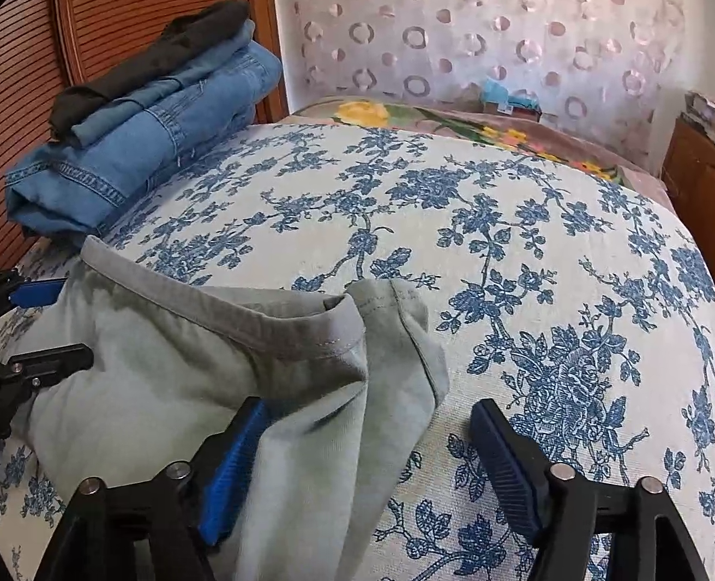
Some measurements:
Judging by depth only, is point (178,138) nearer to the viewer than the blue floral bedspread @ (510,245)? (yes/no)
no
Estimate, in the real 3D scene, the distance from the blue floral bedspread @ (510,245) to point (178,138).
274 mm or so.
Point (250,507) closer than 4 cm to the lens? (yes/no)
no
